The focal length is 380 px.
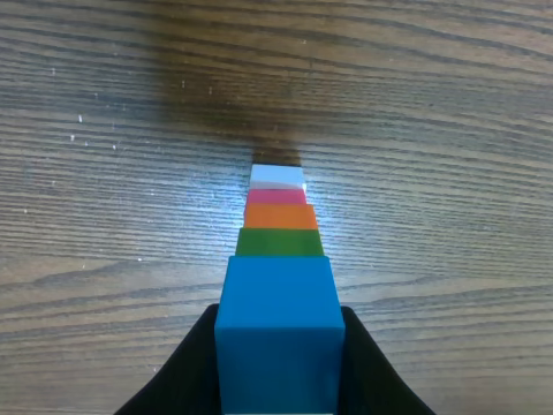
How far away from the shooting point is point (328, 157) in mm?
195

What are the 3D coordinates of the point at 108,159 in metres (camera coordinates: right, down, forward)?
(-0.086, -0.025, 0.193)

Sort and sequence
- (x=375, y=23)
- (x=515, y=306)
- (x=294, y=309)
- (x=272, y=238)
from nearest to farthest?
(x=294, y=309) < (x=272, y=238) < (x=375, y=23) < (x=515, y=306)

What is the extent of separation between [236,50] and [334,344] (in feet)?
0.476

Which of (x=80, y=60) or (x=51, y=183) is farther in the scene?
(x=51, y=183)

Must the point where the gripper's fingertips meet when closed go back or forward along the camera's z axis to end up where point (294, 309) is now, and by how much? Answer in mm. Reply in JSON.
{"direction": "back", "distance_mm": 17}

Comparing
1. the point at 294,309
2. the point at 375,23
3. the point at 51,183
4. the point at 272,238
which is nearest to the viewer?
the point at 294,309

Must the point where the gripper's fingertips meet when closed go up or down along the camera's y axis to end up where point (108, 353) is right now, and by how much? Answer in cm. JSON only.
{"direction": "down", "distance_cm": 6.4}

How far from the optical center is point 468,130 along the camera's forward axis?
0.627 feet

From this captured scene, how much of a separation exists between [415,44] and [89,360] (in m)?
0.265

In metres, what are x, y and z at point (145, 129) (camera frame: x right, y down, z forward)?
(-0.065, -0.039, 0.188)

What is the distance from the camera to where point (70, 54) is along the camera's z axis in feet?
0.575

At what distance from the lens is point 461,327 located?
238mm

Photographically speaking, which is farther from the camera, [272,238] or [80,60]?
[80,60]

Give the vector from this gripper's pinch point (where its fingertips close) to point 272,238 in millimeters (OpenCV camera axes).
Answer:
(-2, -21, 14)

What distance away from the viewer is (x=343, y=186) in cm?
20.1

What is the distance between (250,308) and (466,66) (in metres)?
0.165

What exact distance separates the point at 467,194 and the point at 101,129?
19.4cm

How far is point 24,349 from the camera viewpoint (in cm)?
23.8

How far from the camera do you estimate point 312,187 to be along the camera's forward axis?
20.1 centimetres

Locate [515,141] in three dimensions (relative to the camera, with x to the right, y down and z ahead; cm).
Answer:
(12.4, -3.4, 19.4)

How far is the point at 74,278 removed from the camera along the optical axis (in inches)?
8.62

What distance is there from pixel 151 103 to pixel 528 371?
0.293 m

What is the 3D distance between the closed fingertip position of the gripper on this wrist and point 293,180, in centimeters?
8.9

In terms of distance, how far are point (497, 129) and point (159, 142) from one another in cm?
17.2

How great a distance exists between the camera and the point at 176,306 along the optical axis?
22.7cm

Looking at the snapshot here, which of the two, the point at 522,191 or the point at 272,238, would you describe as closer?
the point at 272,238
